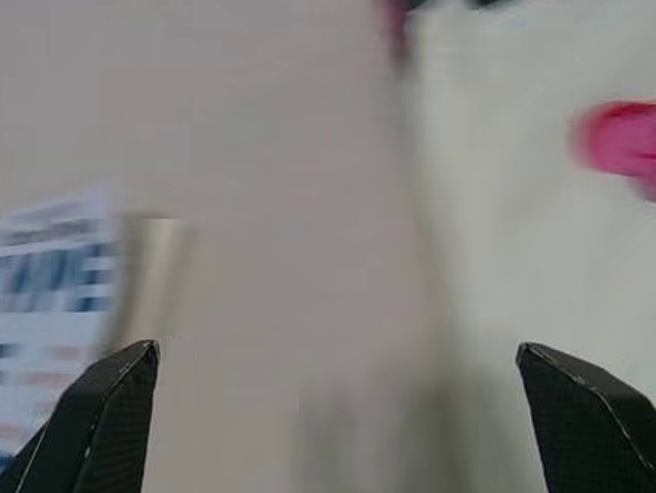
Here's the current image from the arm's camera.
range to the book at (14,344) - 33.2 cm.
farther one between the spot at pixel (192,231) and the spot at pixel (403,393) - The spot at pixel (192,231).
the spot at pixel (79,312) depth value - 32.6 cm.
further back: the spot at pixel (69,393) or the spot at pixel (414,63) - The spot at pixel (414,63).
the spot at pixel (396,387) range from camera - 30.6 cm.
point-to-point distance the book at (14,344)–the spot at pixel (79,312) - 4.7 cm.
